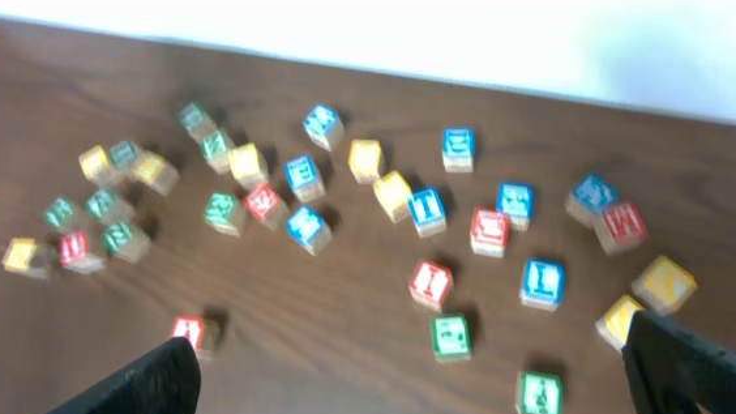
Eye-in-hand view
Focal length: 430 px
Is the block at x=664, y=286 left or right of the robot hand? right
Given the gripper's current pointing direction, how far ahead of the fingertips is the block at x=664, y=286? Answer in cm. 21.7 centimeters
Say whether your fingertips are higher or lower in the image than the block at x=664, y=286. lower
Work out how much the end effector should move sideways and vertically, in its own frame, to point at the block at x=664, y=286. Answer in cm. right: 21.8 centimeters / down: 13.2 centimeters
